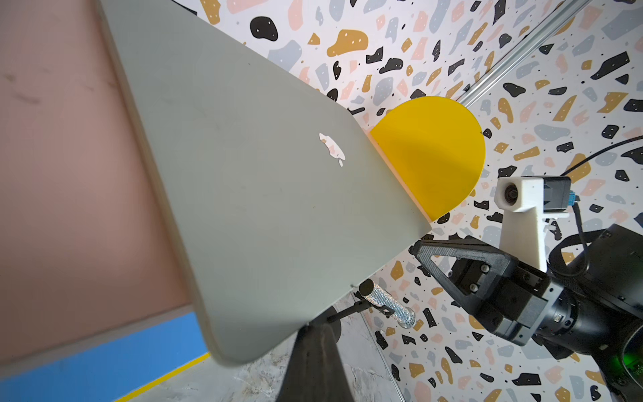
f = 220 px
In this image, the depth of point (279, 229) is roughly 102 mm.
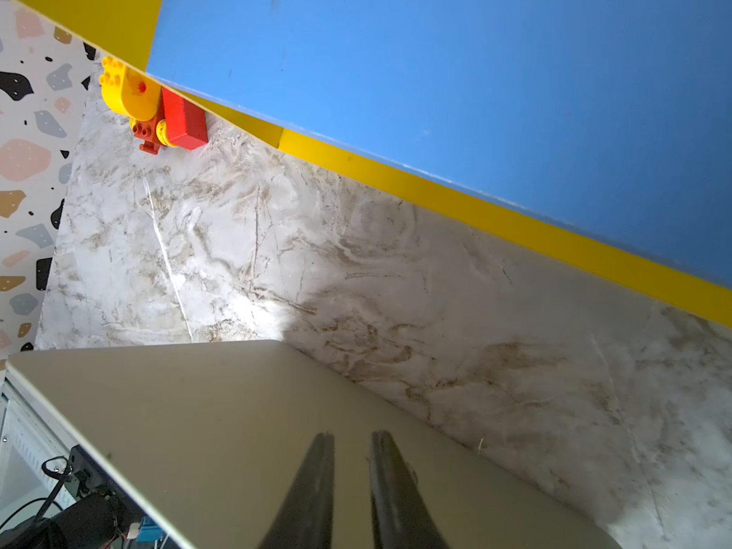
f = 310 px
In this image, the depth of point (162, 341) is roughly 377 mm.
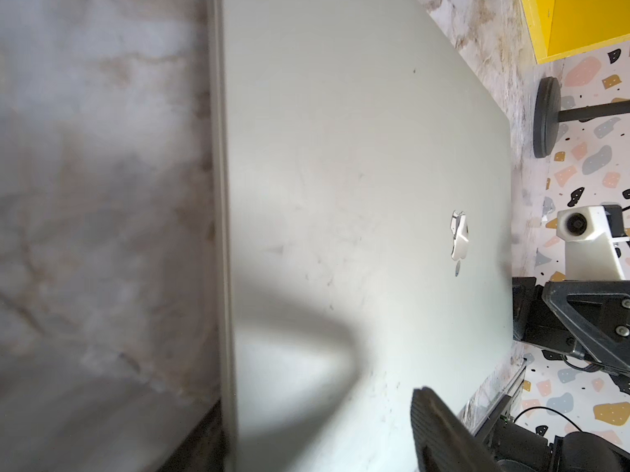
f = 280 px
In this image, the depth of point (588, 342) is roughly 202 mm.
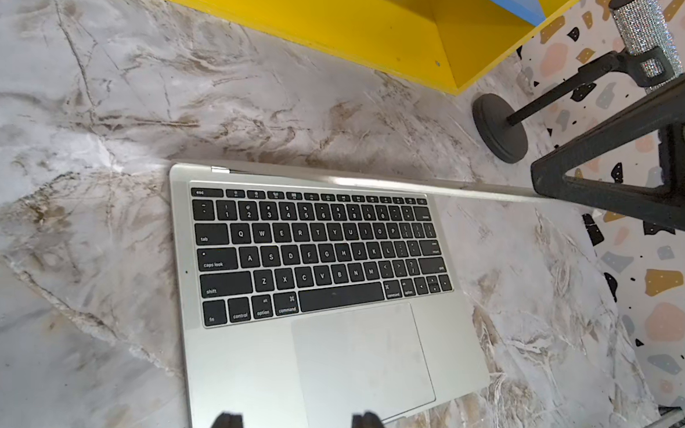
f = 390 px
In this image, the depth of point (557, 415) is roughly 475 mm.
